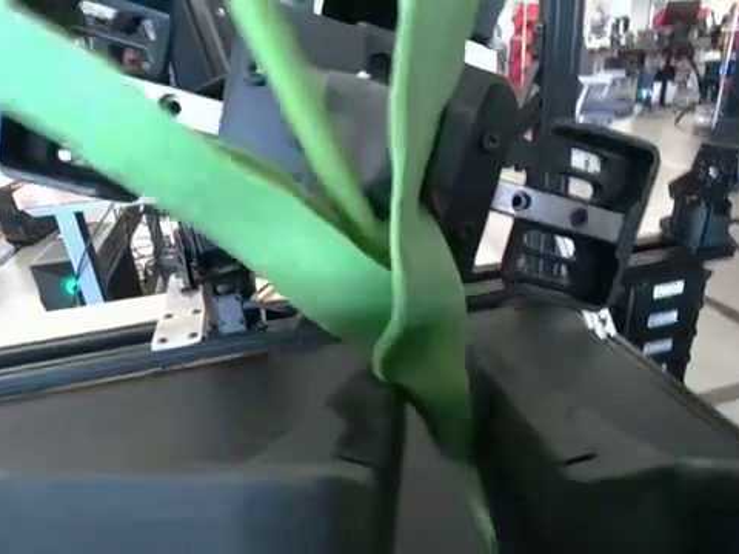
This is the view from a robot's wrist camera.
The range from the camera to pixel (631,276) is 59.4 cm.
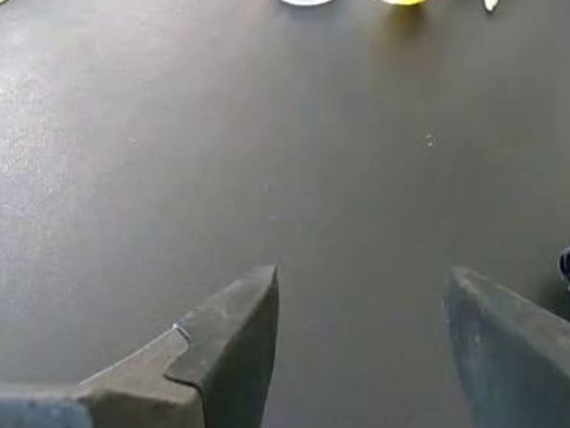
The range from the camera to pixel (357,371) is 17.6 cm.
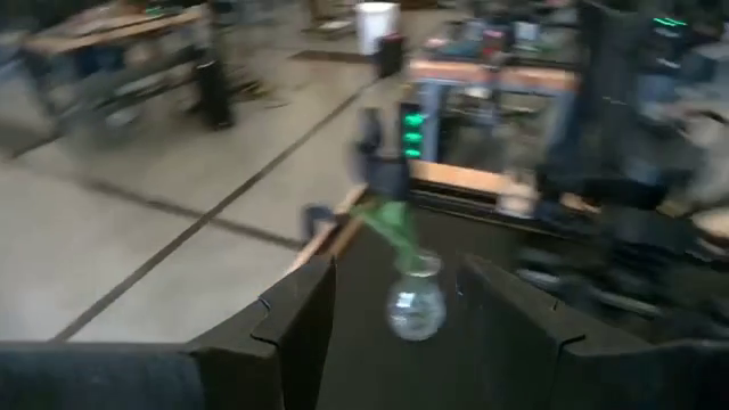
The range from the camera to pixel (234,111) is 338.6 cm.
